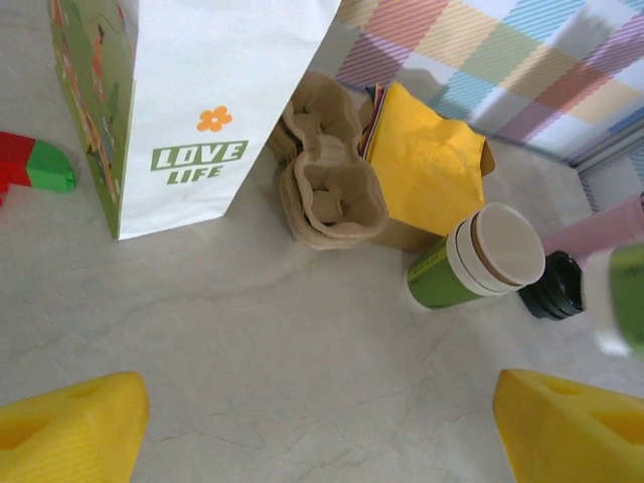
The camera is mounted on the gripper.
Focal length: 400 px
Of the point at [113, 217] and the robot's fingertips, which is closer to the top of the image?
the point at [113, 217]
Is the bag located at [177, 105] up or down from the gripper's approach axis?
up
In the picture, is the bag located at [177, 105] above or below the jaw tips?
above
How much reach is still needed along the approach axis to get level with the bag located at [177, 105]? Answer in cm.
18.7 cm
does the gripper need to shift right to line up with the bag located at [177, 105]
no
